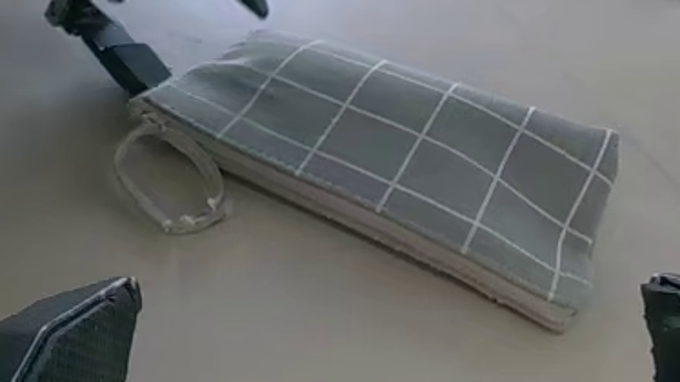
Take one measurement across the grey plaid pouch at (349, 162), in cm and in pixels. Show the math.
True size ≈ 22.9 cm
Endpoints: (133, 107), (596, 225)
Apparent size = √((596 - 133)² + (225 - 107)²) = 478 px
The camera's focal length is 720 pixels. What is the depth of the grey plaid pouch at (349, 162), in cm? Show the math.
Distance from the camera = focal length × true size / apparent size = 720 × 22.9 / 478 = 34.5 cm
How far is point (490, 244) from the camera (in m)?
0.319
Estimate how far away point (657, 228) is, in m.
0.386
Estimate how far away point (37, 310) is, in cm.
8.4
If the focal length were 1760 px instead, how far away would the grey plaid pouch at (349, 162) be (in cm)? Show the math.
Distance from the camera = focal length × true size / apparent size = 1760 × 22.9 / 478 = 84.3 cm
